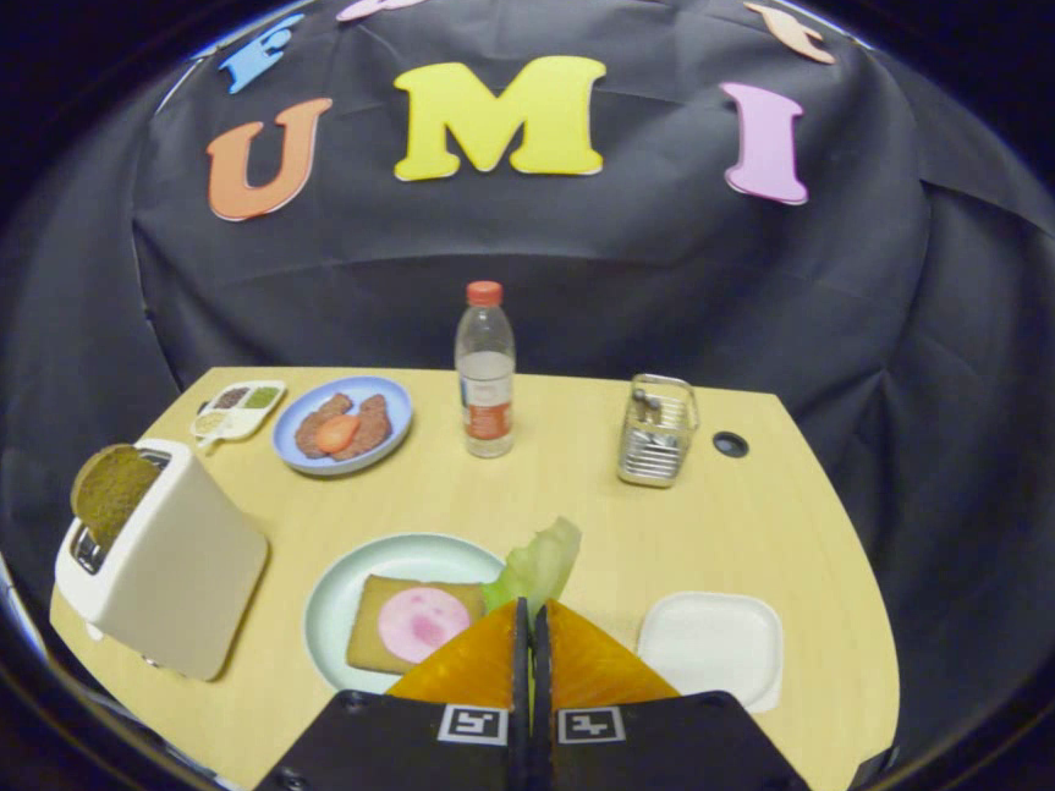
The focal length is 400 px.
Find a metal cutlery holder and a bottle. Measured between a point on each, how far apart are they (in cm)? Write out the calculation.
Metal cutlery holder: pixel (657, 432), depth: about 40.3 cm
Bottle: pixel (485, 373), depth: about 39.5 cm
Gap in the image plane: about 19.1 cm
Depth gap = 40.3 - 39.5 = 0.8 cm
Total distance = sqrt(gap in the image plane^2 + depth gap^2) = sqrt(19.1^2 + 0.8^2) = 19.1 cm
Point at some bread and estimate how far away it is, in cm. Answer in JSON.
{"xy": [372, 621], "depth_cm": 27.0}
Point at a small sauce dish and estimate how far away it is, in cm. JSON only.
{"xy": [237, 407], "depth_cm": 51.9}
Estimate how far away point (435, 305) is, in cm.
68.1
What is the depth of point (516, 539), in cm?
38.1
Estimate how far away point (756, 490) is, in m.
0.44
